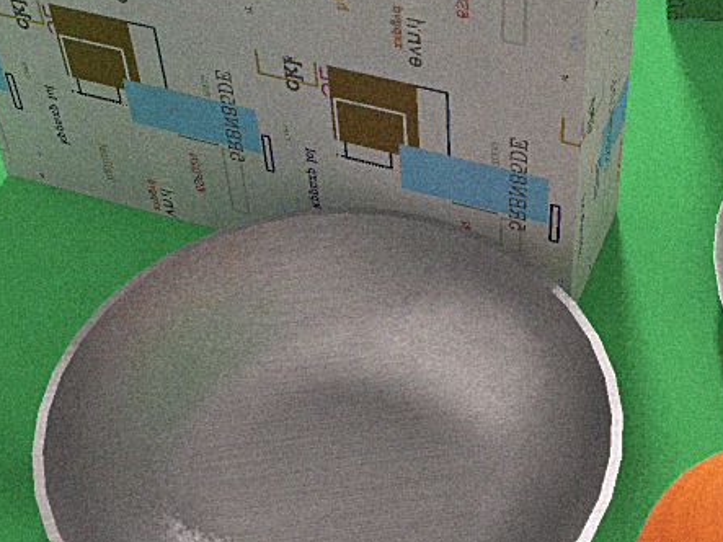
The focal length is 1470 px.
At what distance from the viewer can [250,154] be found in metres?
0.49

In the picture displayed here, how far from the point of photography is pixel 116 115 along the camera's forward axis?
506 mm

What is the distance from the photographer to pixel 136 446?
450 millimetres

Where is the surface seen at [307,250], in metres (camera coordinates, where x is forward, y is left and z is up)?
(0.482, 0.018, 0.007)

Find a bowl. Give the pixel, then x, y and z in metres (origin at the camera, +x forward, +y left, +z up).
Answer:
[327,446], at (0.456, 0.011, -0.055)

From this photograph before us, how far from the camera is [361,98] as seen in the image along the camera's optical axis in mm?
453

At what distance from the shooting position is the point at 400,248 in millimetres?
478

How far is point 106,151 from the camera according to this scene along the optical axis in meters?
0.52

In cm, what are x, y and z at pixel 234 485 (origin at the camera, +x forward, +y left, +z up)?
(44.9, 3.9, -6.6)

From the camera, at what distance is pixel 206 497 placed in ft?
1.46

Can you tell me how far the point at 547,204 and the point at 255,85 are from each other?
10.0 centimetres

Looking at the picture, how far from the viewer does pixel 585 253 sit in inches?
19.07

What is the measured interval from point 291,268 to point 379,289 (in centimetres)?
3.0
